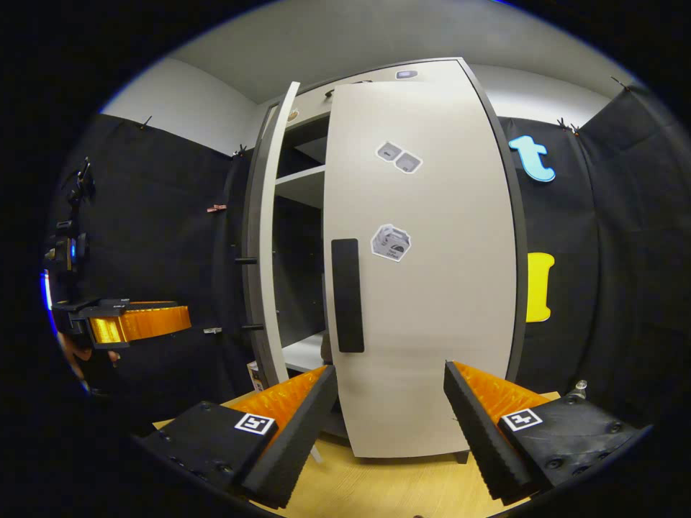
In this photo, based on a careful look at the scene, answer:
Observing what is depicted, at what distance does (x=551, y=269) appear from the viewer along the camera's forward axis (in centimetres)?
66.5

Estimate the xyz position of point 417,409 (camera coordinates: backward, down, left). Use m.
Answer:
(-0.234, 0.231, -0.086)

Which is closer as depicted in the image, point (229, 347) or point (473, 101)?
point (473, 101)

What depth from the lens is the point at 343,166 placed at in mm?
272

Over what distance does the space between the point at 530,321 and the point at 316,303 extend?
2.873 ft

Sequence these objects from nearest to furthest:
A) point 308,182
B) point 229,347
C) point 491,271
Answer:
point 491,271 → point 308,182 → point 229,347

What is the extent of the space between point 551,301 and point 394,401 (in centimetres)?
90.3

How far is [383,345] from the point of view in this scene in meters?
0.25

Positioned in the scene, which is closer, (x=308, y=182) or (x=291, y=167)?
(x=308, y=182)

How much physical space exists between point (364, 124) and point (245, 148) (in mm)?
1563

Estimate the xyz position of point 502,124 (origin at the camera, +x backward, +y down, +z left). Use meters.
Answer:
(-0.770, -0.810, -0.757)

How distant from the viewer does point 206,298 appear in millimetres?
1093

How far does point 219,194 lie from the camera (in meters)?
1.23

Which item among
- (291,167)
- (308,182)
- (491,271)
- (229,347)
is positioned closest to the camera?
(491,271)

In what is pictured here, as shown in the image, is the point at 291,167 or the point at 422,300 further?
the point at 291,167

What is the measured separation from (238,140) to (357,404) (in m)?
1.87

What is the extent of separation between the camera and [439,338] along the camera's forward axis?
23.5 centimetres

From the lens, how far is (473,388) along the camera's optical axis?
8.9 cm

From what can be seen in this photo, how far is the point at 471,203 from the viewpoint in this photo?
0.23 meters

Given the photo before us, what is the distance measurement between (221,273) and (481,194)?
1.30 metres

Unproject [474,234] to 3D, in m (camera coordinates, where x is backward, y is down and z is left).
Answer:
(-0.229, -0.033, -0.145)

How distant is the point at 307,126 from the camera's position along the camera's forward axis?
49.0cm

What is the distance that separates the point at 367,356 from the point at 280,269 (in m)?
0.38
